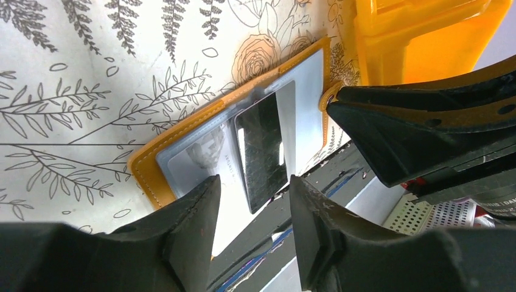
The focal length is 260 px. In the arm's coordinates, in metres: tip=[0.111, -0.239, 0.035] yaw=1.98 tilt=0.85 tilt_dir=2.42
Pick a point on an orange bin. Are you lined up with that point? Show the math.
Orange bin: at (446, 34)
Where the gripper would land if lowered vertically: (229, 165)
Error right in the image ~ 0.264 m
Error up in the image ~ 0.055 m
Image right, in the arm's axes = (cos(yaw), sin(yaw)) = (cos(1.98), sin(1.98)) = (-0.398, 0.917)
Image up, in the arm's axes = (-sin(yaw), cos(yaw)) = (-0.917, -0.398)
Move = error right * image right + error up * image up = 0.264 * (-0.398, 0.917) + 0.055 * (-0.917, -0.398) = (-0.156, 0.220) m
New position = tip + move = (0.111, -0.239) + (-0.156, 0.220) = (-0.045, -0.019) m
Length of the move = sqrt((-0.156)**2 + 0.220**2) = 0.270 m
Lined up (within 0.02 m)? 0.270 >= 0.02, so no
